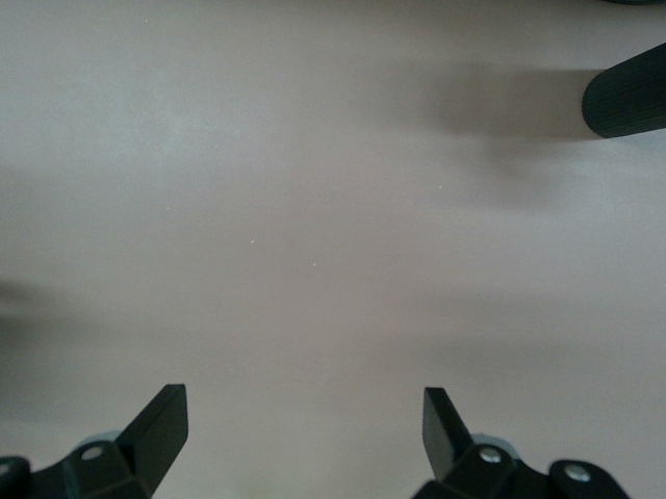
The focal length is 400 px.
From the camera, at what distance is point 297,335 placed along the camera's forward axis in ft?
2.010

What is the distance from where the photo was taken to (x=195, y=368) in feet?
2.030

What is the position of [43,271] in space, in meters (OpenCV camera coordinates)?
(-0.435, 0.031, 0.593)

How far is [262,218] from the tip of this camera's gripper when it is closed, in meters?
0.445

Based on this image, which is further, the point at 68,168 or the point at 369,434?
the point at 369,434

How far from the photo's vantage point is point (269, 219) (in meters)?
0.586

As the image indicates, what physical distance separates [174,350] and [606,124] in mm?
691

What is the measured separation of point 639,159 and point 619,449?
1.517ft

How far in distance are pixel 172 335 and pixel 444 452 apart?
1.868ft

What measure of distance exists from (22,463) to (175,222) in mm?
478

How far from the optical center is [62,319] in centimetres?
60.4

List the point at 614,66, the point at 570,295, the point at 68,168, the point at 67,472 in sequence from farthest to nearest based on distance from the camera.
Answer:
the point at 570,295 → the point at 68,168 → the point at 614,66 → the point at 67,472

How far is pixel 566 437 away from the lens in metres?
0.644

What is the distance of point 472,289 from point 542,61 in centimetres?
33.7

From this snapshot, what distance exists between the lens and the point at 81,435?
633 mm

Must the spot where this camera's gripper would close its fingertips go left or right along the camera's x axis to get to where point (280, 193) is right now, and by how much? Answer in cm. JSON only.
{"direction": "left", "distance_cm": 6.9}

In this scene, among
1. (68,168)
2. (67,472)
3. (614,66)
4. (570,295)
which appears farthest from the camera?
(570,295)

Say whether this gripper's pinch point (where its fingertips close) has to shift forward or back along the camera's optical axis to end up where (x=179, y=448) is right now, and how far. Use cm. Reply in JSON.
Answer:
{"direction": "back", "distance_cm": 1.9}

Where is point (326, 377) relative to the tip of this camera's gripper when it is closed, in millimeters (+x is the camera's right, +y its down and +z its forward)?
(-4, 137, 460)

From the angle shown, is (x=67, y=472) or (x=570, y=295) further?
(x=570, y=295)

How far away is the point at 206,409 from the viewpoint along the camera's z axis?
0.629 m

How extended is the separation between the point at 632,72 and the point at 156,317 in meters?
0.699

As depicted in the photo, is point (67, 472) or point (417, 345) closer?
point (67, 472)

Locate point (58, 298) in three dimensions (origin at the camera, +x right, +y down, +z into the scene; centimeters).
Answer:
(-41.6, 7.2, 59.9)

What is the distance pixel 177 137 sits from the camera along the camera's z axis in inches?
22.30

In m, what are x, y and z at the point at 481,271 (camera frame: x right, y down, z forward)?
(0.218, 0.031, 0.602)

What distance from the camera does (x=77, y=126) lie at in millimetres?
562
